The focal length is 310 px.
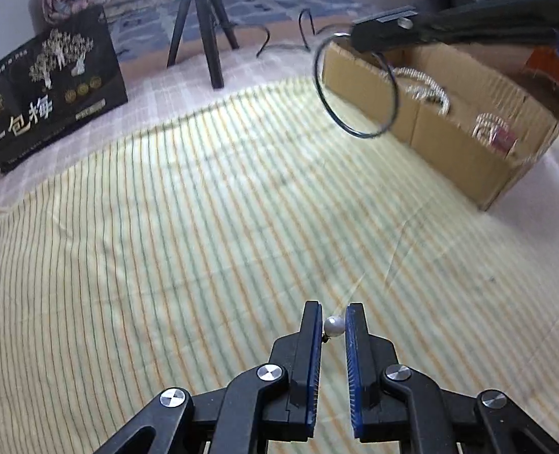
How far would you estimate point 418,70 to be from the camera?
1.278ft

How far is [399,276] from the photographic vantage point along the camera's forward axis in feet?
0.692

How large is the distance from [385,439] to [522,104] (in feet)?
1.326

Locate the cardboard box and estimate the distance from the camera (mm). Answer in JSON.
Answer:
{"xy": [452, 150], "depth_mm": 240}

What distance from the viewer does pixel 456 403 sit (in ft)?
0.203

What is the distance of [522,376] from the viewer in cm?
15.4

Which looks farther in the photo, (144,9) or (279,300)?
(144,9)

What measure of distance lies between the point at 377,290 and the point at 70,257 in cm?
25.6

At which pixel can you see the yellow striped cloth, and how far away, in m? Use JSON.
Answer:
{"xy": [177, 242], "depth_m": 0.237}

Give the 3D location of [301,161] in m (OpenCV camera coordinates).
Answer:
(0.019, -0.061, 0.283)

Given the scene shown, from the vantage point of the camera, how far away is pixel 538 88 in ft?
3.689

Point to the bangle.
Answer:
(356,90)

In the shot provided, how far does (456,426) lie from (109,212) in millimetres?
293

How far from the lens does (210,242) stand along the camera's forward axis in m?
0.236

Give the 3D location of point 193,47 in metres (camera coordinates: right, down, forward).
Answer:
(-0.164, -0.314, 0.475)

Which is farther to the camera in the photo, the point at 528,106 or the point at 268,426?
the point at 528,106

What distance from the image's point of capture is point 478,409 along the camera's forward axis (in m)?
0.056

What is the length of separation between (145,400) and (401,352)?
0.171m

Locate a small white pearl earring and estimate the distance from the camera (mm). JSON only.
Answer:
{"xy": [334, 326], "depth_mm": 115}

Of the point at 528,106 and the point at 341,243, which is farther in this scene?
the point at 528,106

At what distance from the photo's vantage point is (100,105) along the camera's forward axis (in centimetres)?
35.8
